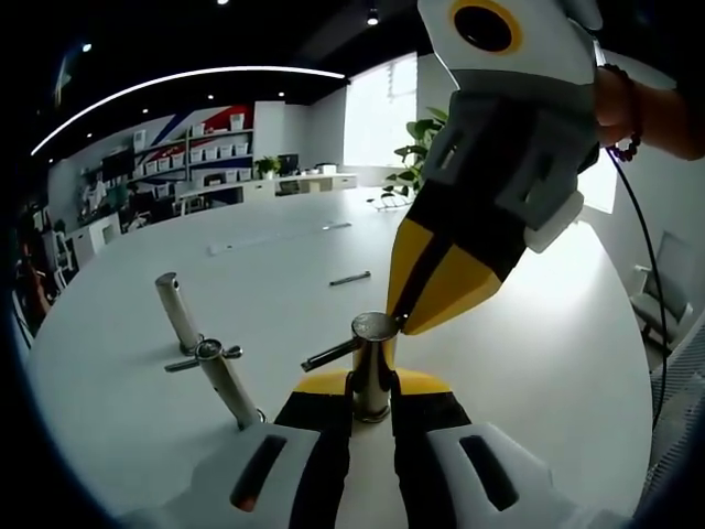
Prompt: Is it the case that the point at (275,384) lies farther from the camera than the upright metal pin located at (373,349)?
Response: Yes.

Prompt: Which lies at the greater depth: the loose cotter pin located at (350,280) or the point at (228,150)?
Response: The point at (228,150).

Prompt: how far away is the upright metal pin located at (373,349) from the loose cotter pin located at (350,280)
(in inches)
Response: 6.9 inches.

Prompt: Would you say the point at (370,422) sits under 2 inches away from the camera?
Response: No.

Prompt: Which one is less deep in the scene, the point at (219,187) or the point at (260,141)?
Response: The point at (219,187).

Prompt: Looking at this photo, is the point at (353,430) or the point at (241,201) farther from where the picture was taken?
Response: The point at (241,201).

